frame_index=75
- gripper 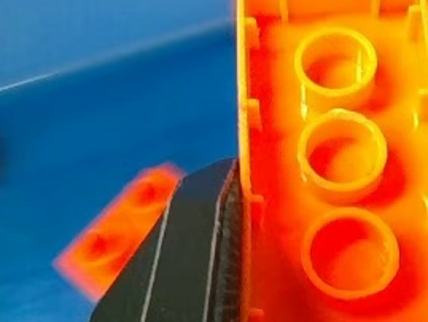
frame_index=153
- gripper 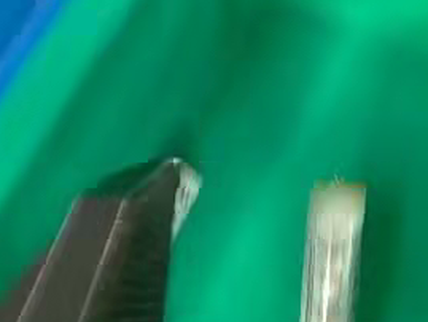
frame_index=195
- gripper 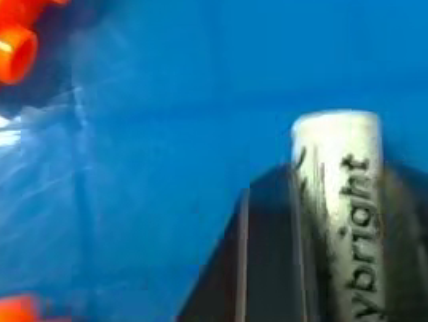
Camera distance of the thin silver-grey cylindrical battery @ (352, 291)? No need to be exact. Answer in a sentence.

I'd estimate 9 centimetres.

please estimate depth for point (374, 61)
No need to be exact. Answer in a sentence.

The depth is 11 centimetres.

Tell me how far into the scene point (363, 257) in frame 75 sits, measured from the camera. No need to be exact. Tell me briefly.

Maybe 9 centimetres.

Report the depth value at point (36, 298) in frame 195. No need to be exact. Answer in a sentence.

I'd say 10 centimetres.

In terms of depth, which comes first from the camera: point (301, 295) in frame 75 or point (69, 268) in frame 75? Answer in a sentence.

Pretty sure it's point (301, 295) in frame 75.

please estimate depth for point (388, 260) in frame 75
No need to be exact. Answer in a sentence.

I'd estimate 8 centimetres.

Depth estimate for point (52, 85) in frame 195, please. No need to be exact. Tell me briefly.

Somewhere near 11 centimetres.

